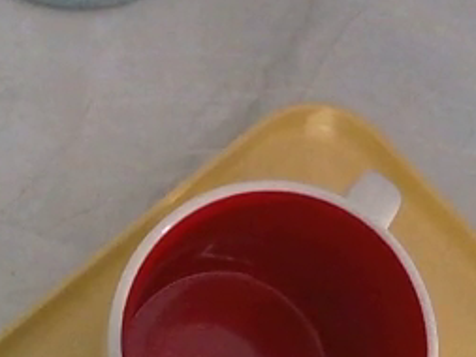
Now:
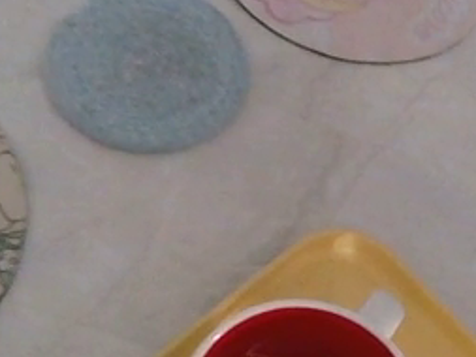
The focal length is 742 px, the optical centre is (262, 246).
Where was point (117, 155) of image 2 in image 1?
[36, 10]
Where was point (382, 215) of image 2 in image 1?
[364, 87]
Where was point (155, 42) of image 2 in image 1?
out of view
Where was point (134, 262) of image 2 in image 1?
[61, 143]
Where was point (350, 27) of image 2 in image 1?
out of view
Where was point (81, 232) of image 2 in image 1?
out of view
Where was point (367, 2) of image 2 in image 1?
out of view
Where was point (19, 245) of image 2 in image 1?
out of view
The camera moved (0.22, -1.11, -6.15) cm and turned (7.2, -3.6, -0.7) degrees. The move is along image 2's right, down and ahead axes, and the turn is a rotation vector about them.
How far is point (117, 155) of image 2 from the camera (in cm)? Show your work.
In image 1: (36, 10)
Lens distortion: small
With the camera's turn undone = (36, 10) rotated by (-7.2, 3.6, 0.7) degrees = (94, 110)
Parallax in y = 110 - 155 = -45 px
Pixels from centre = 110 - 246 = -136 px
Depth = (focal length * move down - pixels from centre * move ahead) / parallax = (742 * (-1.11) - (-136) * (-6.15)) / (-45) = (-823.62 - 836.4) / (-45) = -1660.02 / (-45) = 36.9 cm
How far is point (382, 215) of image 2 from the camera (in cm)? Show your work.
In image 1: (364, 87)
Lens distortion: small
With the camera's turn undone = (364, 87) rotated by (-7.2, 3.6, 0.7) degrees = (411, 183)
Parallax in y = 183 - 215 = -32 px
Pixels from centre = 183 - 246 = -63 px
Depth = (focal length * move down - pixels from centre * move ahead) / parallax = (742 * (-1.11) - (-63) * (-6.15)) / (-32) = (-823.62 - 387.45) / (-32) = -1211.07 / (-32) = 37.8 cm
